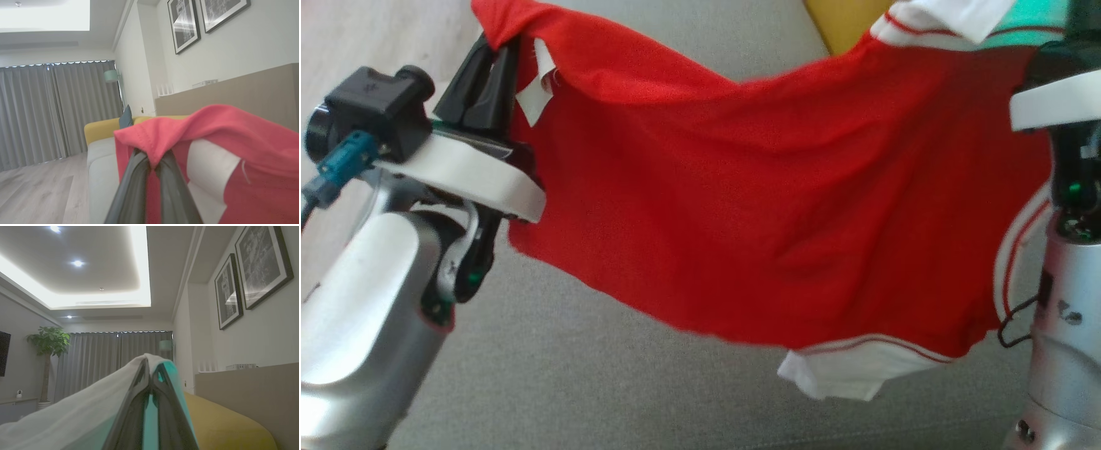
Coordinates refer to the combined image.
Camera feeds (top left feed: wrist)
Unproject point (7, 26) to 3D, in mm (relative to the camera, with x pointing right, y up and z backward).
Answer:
(-2275, 1376, -2381)

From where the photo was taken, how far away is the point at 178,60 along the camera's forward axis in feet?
6.105

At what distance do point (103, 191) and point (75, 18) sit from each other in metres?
2.844

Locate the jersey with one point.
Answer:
(263, 140)

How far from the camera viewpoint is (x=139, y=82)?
2.446 m

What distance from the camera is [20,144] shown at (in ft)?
10.070

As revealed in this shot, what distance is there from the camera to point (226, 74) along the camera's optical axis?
1.271 metres

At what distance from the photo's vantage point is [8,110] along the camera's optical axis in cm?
302.5

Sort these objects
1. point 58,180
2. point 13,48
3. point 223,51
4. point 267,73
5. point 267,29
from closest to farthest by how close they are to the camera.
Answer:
point 267,73 → point 267,29 → point 223,51 → point 58,180 → point 13,48

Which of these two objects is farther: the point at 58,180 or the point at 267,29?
the point at 58,180

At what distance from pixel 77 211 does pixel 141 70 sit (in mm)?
1867

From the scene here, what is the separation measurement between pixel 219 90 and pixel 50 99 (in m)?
3.494

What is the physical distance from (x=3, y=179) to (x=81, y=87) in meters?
2.269

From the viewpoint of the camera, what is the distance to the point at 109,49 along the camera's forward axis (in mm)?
3831

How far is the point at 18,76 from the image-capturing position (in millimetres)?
3126

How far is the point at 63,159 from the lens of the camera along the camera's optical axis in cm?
314.7

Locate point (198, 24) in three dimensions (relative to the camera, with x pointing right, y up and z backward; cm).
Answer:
(47.1, 84.1, -146.3)

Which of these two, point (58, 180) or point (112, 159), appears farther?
point (58, 180)
